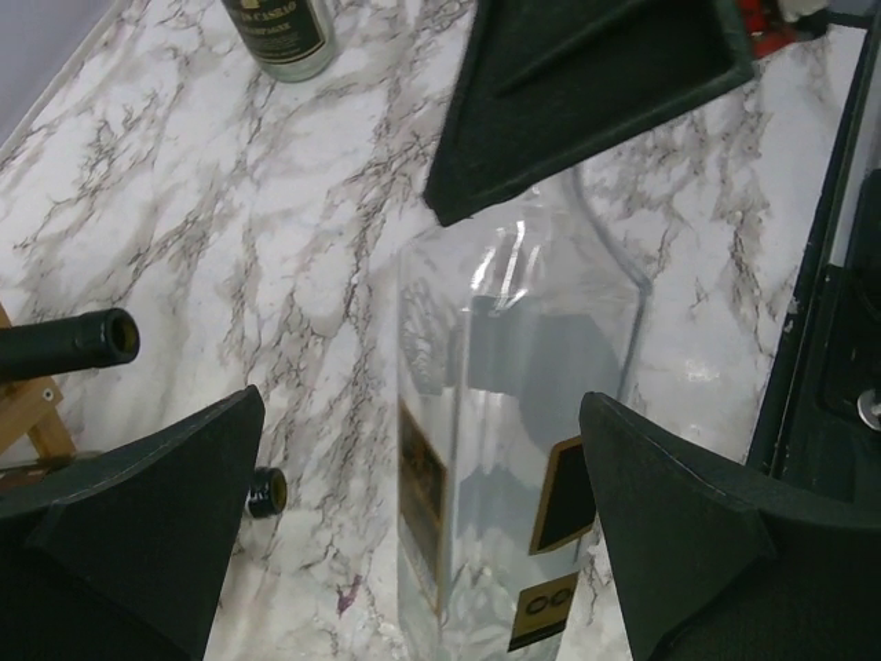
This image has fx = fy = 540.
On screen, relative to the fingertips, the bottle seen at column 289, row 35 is higher.
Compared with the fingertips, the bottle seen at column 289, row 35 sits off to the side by 126 millimeters to the left.
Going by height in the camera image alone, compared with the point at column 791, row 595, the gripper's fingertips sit higher.
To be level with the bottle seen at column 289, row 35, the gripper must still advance 413 millimeters.
